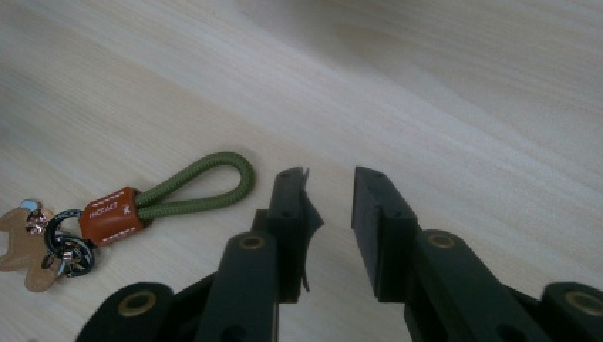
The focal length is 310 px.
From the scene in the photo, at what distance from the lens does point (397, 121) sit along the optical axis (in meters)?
0.148

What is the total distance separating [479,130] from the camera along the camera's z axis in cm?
14.0

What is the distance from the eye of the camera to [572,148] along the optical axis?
13.2 cm

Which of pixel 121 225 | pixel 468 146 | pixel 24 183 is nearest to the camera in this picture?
pixel 468 146

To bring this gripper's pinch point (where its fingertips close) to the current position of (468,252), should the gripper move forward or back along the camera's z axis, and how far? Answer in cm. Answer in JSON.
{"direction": "back", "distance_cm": 4.7}

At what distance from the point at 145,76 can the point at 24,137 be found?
3.61 inches

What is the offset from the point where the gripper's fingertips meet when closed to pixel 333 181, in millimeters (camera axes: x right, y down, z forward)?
(7, -1, 40)

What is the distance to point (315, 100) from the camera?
0.157 m

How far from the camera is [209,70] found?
0.170 metres

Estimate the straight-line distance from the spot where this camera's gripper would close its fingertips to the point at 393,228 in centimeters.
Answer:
4.3

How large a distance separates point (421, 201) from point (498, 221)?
0.033m

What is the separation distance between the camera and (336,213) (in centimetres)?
15.1

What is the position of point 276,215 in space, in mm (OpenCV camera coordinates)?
(-6, 11, 76)

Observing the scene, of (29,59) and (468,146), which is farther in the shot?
(29,59)

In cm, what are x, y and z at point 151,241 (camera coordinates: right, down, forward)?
(-8.3, 3.9, 17.0)

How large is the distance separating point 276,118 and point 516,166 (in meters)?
0.114

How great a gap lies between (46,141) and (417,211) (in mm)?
220

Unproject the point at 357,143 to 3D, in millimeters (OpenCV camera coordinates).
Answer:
(28, -13, 151)

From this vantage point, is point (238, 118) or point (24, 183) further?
point (24, 183)

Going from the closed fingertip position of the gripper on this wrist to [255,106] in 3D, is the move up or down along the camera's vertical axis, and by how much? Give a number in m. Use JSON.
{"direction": "up", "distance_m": 0.041}

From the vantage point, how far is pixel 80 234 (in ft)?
0.584

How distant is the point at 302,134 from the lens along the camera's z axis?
0.157 meters

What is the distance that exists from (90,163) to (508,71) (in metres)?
0.227

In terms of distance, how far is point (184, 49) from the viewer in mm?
174

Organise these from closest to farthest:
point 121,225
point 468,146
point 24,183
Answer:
point 468,146 < point 121,225 < point 24,183

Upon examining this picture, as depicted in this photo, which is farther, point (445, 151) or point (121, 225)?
point (121, 225)
